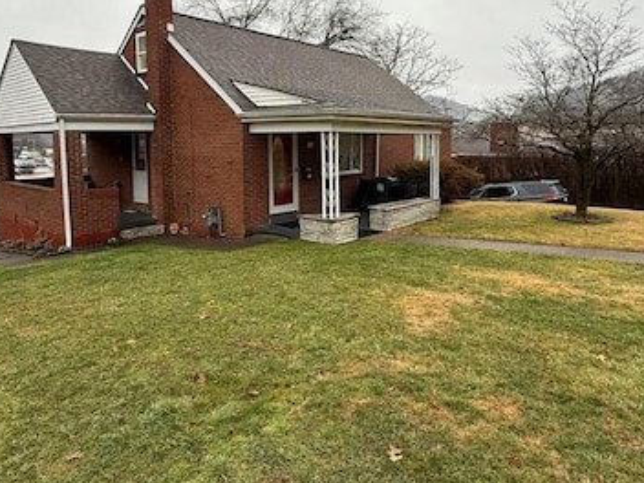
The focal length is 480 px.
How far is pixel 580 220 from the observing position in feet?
44.2

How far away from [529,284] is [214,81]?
8.37m

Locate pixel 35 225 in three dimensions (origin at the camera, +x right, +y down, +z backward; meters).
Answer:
(-7.66, -0.51, -13.06)

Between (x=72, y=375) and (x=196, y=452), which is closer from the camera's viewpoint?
(x=196, y=452)

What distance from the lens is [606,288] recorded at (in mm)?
7402

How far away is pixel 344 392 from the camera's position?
4.30 m

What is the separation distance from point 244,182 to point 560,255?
7024mm

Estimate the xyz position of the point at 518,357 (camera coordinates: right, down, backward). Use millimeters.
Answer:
(1928, 1093, -4951)

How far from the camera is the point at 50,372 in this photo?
16.3 ft

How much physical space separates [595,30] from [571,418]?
565 inches

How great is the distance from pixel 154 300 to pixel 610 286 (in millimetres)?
6785

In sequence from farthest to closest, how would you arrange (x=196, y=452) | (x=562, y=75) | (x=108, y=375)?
(x=562, y=75), (x=108, y=375), (x=196, y=452)

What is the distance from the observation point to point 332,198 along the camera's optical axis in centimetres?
1116

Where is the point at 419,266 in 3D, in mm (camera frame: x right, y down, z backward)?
(1741, 372, -8759)

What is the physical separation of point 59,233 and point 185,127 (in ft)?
13.0

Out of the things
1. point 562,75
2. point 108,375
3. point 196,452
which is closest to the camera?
point 196,452

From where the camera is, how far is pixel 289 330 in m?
5.79

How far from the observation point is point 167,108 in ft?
41.5

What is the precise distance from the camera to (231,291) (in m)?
7.40

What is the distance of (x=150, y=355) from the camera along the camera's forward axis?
5253 millimetres

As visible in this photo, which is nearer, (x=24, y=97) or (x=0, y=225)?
(x=24, y=97)

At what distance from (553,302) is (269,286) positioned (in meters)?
4.03

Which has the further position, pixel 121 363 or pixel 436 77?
pixel 436 77
